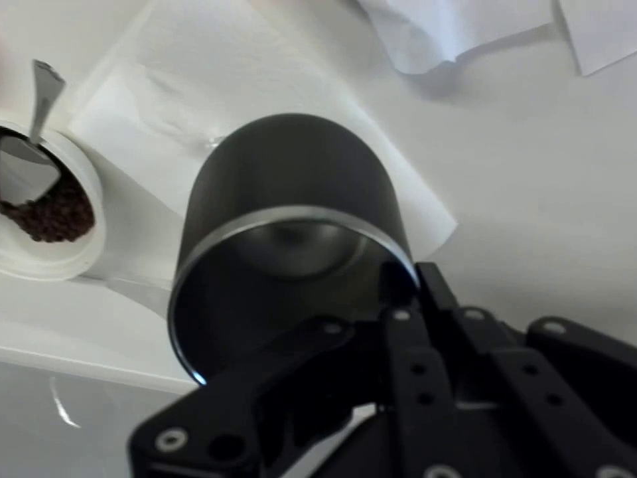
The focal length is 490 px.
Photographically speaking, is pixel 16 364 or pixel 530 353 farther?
pixel 16 364

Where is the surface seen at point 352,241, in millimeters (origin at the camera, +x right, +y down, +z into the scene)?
(15, 1, 225)

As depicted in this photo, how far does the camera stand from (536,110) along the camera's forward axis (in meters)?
0.353

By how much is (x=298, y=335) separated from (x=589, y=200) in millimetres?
355

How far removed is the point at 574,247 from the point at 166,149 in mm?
352

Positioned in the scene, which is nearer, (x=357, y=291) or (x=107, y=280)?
(x=357, y=291)

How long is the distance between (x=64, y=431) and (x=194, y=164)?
1.473 feet

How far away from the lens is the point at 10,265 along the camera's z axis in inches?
17.24

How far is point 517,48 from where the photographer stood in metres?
0.330

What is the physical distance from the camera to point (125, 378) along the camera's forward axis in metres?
0.562

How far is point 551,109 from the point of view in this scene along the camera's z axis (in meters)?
0.351

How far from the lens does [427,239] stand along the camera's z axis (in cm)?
42.5

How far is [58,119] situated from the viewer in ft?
1.316

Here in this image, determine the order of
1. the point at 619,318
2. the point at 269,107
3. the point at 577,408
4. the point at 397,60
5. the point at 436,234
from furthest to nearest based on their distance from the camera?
the point at 619,318, the point at 436,234, the point at 269,107, the point at 397,60, the point at 577,408

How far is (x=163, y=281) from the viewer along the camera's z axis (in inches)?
19.34

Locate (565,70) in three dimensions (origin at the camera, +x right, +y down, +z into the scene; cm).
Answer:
(16.9, -11.6, 33.4)

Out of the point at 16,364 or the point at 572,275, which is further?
the point at 16,364

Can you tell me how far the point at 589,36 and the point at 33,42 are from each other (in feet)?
1.300

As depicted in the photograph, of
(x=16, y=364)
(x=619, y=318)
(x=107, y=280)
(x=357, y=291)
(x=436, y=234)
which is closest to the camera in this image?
(x=357, y=291)

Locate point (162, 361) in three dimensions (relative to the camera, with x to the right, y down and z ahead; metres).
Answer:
(-0.174, 0.136, 0.541)

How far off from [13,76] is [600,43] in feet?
1.420

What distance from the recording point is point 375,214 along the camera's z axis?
0.153 meters

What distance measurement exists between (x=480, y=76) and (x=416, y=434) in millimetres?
319
